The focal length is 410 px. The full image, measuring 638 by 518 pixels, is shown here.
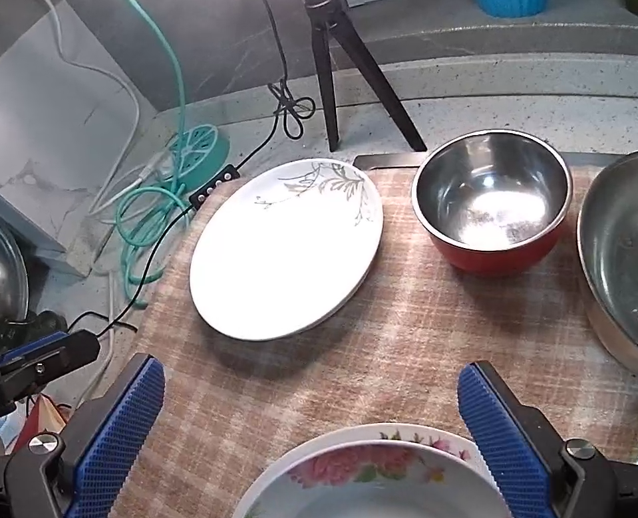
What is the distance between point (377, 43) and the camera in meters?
0.414

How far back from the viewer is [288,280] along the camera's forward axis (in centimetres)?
34.1

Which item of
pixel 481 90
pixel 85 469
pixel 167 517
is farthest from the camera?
pixel 481 90

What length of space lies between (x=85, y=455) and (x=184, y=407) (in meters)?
0.271

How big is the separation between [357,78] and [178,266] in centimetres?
29.6

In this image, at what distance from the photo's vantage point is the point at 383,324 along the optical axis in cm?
28.4

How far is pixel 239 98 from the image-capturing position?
543 mm

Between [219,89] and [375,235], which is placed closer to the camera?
[375,235]

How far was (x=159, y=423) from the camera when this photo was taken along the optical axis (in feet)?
1.039

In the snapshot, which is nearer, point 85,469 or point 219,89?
point 85,469

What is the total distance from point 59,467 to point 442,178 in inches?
11.04

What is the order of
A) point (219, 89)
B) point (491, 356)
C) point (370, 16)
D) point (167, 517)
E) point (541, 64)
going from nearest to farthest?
point (491, 356) < point (167, 517) < point (541, 64) < point (370, 16) < point (219, 89)

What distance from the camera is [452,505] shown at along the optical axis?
0.580 ft

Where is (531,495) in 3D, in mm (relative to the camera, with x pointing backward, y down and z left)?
(-67, 49, -44)

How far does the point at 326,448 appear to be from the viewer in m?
0.212

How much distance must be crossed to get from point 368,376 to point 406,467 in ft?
0.271

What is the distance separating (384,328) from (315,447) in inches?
3.81

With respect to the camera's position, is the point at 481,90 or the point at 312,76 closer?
the point at 481,90

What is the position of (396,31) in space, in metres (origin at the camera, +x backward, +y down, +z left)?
(-0.404, -0.253, -0.088)

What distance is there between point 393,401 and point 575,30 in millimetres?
385

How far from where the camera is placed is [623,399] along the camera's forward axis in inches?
7.30

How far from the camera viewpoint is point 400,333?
0.902 feet

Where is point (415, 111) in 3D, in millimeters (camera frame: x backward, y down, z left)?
(-440, -168, -111)
